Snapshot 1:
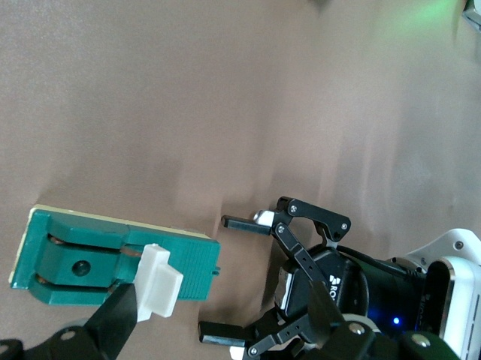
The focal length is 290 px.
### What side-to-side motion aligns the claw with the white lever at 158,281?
left 1.2 in

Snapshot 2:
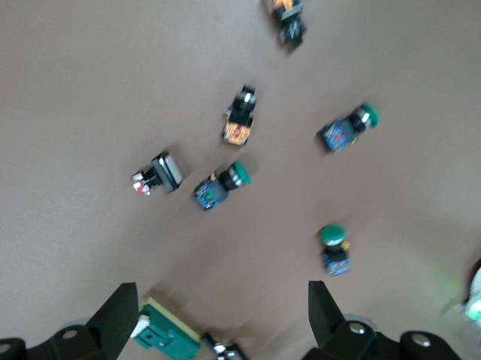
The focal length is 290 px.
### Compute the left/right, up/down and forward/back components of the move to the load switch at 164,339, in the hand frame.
left 4.2 in, down 8.7 in, forward 10.4 in

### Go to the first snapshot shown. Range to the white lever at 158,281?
5.7 in

